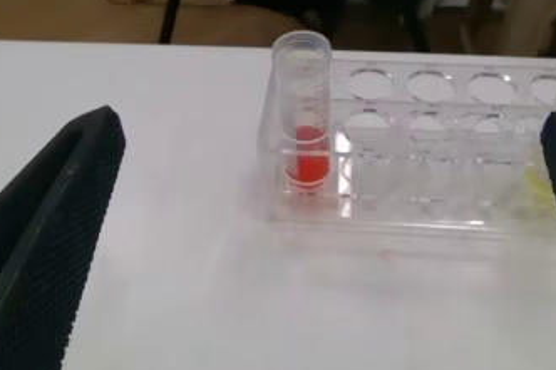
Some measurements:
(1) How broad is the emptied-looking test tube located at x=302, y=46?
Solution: 1.1in
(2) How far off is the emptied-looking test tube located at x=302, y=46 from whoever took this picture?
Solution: 11.1in
